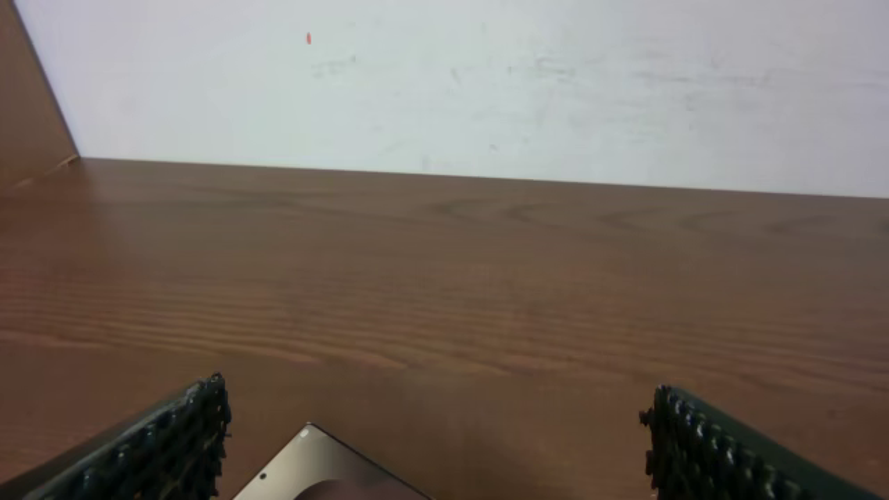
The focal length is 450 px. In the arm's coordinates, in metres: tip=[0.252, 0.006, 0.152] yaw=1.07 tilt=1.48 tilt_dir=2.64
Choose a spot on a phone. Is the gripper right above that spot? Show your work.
Phone: pixel (316, 471)
Where the gripper would land: below the picture
Gap right in the picture ~ -0.066 m
Gap up in the picture ~ 0.080 m
Picture right, in the arm's axes = (cos(yaw), sin(yaw)) = (cos(1.07), sin(1.07)) = (0.480, 0.877)
Picture up, in the arm's axes = (-sin(yaw), cos(yaw)) = (-0.877, 0.480)
Move = gap right * picture right + gap up * picture up = -0.066 * (0.480, 0.877) + 0.080 * (-0.877, 0.480) = (-0.102, -0.019) m
Goal = tip + move = (0.252, 0.006) + (-0.102, -0.019) = (0.150, -0.013) m
Distance to move = sqrt((-0.102)**2 + (-0.019)**2) = 0.104 m
Lined up (within 0.02 m)? 0.104 >= 0.02, so no
